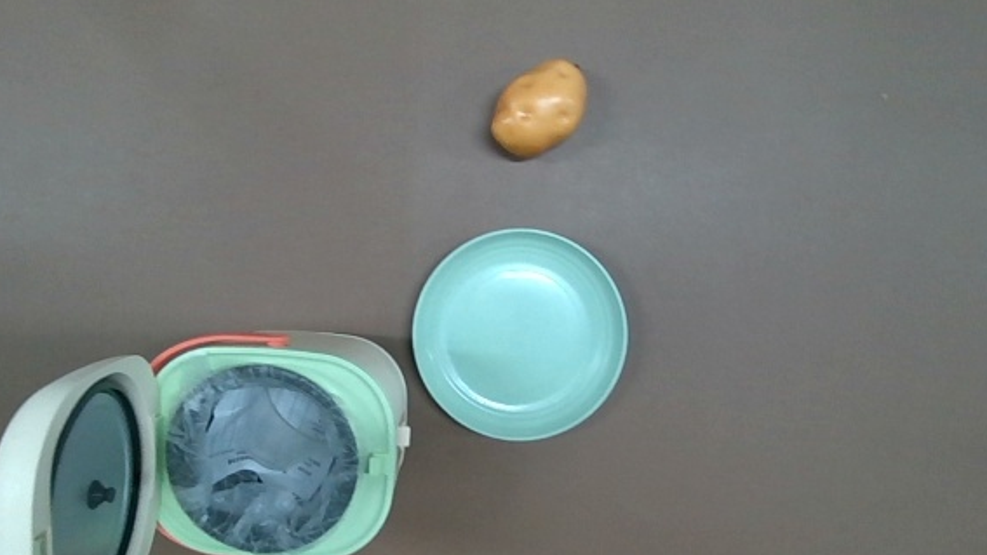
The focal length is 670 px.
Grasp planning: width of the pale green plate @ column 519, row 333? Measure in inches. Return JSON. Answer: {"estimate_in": 7.9}
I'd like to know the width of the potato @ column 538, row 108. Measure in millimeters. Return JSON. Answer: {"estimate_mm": 66}
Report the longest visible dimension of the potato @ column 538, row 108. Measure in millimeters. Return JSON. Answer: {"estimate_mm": 96}
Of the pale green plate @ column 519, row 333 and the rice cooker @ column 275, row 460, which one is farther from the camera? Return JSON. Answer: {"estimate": "pale green plate"}
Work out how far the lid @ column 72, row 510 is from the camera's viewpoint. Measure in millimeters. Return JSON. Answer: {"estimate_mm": 357}
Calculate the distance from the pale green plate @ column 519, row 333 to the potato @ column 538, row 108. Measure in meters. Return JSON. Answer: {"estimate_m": 0.205}
